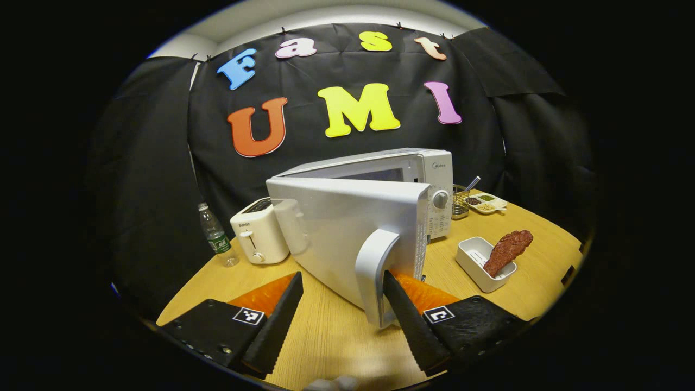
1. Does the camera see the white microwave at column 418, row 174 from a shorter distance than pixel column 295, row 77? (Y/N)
Y
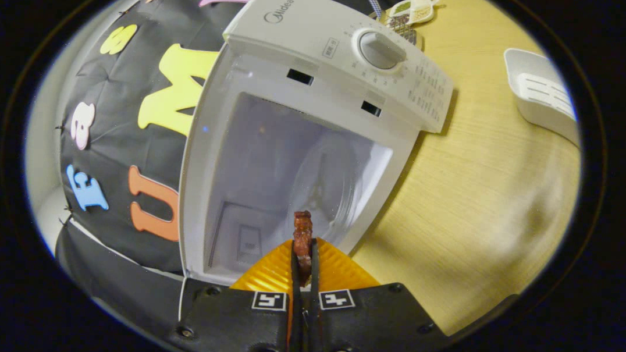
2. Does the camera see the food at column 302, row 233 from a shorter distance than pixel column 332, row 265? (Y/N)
N
